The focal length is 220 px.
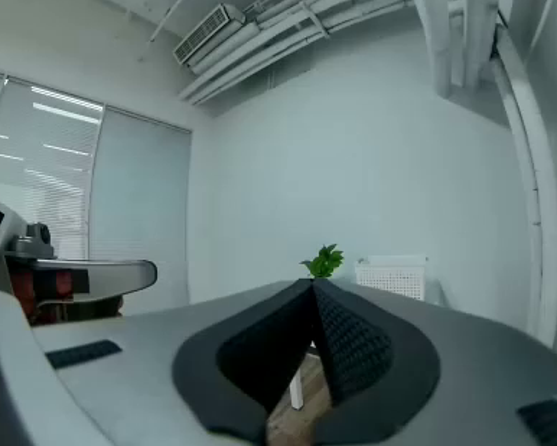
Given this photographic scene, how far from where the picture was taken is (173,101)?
7.751 ft

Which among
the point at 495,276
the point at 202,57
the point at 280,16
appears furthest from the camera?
the point at 202,57

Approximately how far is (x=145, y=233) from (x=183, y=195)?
2.083 ft

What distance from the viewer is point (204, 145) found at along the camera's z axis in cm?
275.8

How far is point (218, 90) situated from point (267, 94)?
0.632m

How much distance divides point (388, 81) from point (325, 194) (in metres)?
1.050

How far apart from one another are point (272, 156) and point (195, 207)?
1242mm

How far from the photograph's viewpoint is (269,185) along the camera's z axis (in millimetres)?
2133

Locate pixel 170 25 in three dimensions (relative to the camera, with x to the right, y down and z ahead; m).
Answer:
(-1.344, -2.121, 1.753)

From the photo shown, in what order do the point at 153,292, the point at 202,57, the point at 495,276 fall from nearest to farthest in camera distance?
the point at 495,276, the point at 202,57, the point at 153,292

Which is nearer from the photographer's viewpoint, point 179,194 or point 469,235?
point 469,235

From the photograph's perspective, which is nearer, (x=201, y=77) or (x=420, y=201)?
(x=420, y=201)

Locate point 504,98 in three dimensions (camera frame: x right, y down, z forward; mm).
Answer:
(1153, -570, 632)

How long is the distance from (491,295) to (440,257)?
418 millimetres

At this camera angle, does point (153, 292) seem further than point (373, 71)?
Yes

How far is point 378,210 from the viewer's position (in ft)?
4.778

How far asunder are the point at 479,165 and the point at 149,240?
3035mm

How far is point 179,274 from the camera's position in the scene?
2617 mm

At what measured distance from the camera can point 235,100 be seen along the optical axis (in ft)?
8.216

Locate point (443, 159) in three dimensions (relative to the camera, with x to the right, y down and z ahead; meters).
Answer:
(1.072, -0.369, 1.130)

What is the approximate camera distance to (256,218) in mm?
2257

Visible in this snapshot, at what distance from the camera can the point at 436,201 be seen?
1.192 m

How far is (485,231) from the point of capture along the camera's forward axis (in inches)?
39.60
